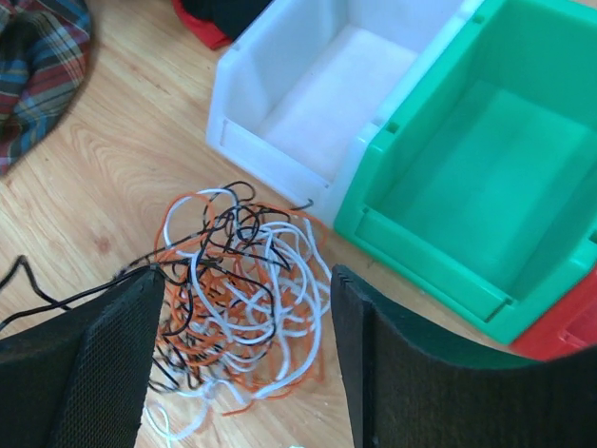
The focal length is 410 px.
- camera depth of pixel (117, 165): 13.9 in
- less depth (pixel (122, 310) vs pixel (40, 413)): pixel (40, 413)
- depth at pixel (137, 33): 15.9 in
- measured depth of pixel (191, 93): 14.4 in
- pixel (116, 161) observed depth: 13.9 in
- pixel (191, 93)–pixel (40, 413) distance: 13.5 in
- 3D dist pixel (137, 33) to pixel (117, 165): 5.9 in
